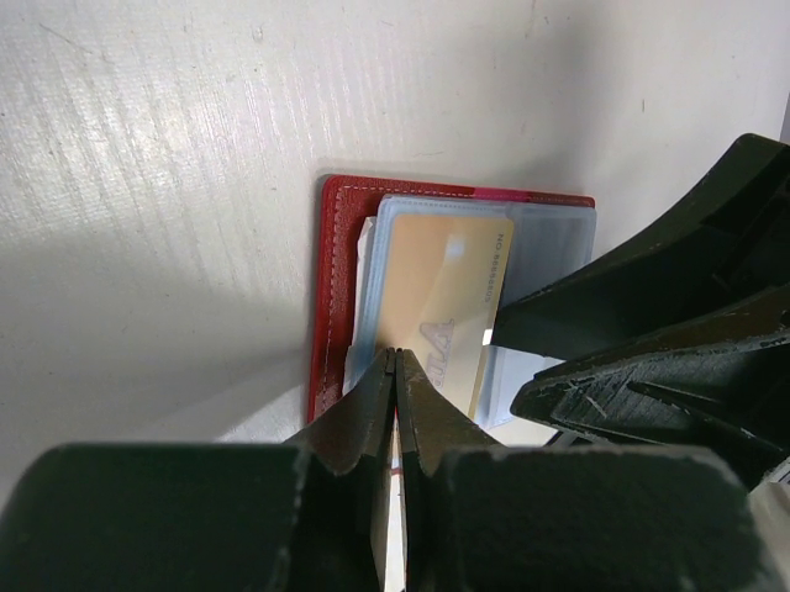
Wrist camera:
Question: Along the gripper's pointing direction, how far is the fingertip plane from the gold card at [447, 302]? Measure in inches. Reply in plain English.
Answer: To be level with the gold card at [447, 302], the gripper must still advance 0.8 inches.

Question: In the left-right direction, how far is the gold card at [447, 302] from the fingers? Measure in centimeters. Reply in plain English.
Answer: The off-center distance of the gold card at [447, 302] from the gripper centerline is 1.8 centimeters right.

